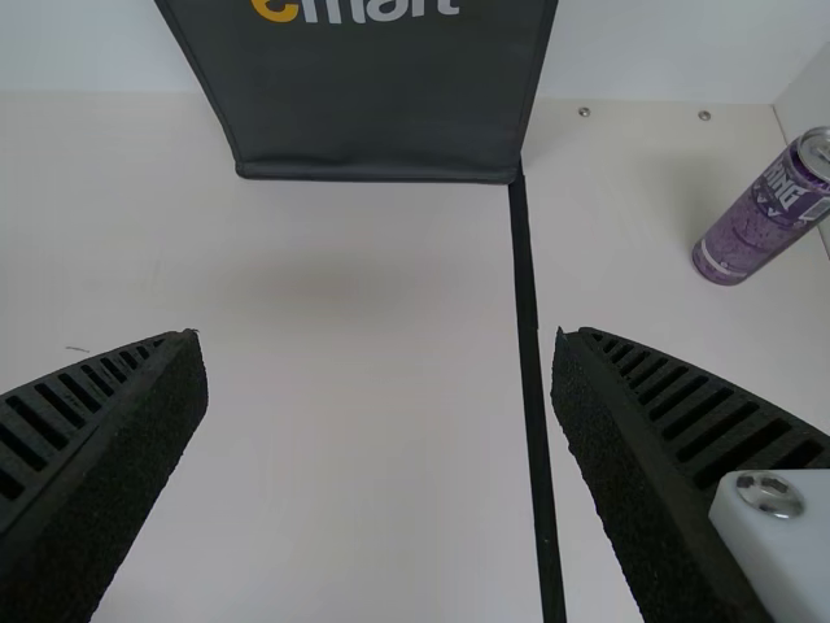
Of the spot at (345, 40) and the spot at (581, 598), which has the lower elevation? the spot at (581, 598)
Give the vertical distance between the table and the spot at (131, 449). 35.0cm
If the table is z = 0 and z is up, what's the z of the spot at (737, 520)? 37.1cm
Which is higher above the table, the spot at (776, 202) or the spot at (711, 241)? the spot at (776, 202)
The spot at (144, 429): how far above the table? 34.7cm
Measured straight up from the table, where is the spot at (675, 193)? 0.0cm
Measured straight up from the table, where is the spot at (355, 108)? 9.1cm
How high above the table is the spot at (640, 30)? 8.5cm
